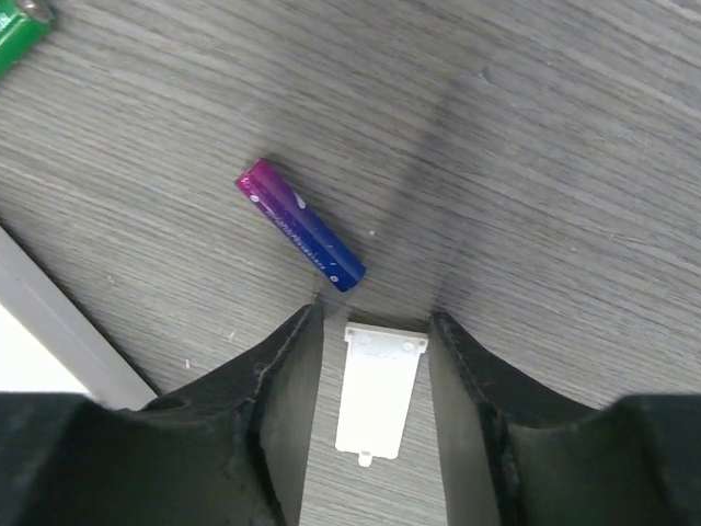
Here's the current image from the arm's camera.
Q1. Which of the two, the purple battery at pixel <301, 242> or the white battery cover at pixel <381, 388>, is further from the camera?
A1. The white battery cover

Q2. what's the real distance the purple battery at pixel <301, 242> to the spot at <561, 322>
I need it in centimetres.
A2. 8.4 cm

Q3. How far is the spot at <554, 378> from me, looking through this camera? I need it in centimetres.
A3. 15.5 cm

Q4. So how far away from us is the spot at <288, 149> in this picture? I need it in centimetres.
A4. 12.9 cm

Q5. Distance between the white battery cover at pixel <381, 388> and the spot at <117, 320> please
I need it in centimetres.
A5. 9.3 cm

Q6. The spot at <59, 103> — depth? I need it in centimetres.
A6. 13.1 cm

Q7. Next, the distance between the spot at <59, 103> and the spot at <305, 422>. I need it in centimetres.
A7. 10.6 cm

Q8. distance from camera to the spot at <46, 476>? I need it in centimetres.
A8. 3.3 cm

